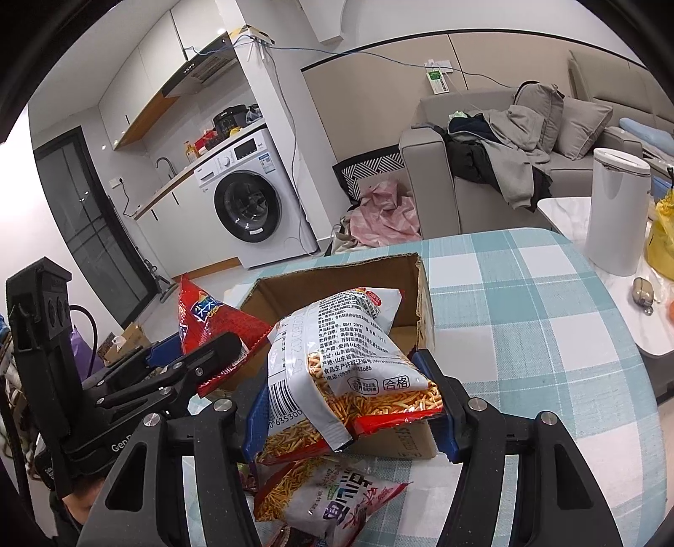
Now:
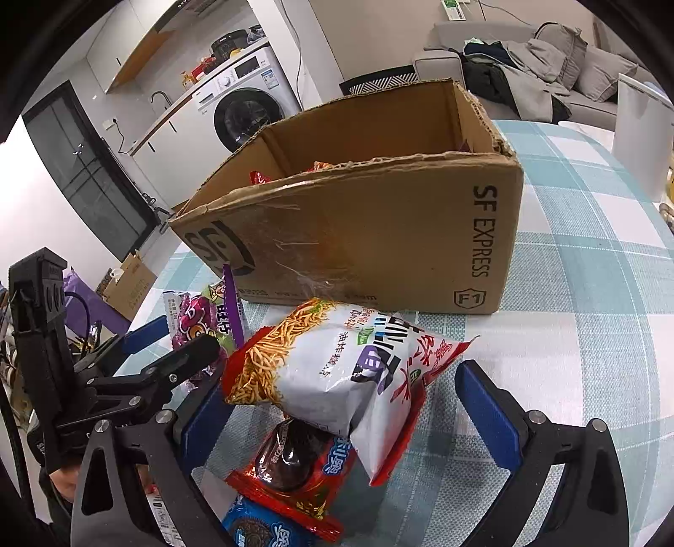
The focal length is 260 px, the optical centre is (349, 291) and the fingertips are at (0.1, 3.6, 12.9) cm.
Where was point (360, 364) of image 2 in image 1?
[327, 512]
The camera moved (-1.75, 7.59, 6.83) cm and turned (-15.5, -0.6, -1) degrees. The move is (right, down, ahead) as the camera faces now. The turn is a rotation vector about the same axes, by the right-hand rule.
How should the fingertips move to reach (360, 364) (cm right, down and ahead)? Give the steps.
Match in image 1: (327, 512)
Lens distortion: too large to triangulate
Estimated depth ≈ 7.9 cm
Right of the camera = (x - centre x) * depth / focal length = (360 - 349) * 7.9 / 260 = 0.3 cm
Down from the camera = (y - centre y) * depth / focal length = (364 - 291) * 7.9 / 260 = 2.2 cm
From the fingertips = (right, down, depth) - fingertips = (0.3, 2.2, 7.9) - (0.1, 3.6, 12.9) = (0.2, -1.4, -5.0) cm
Between the fingers? no
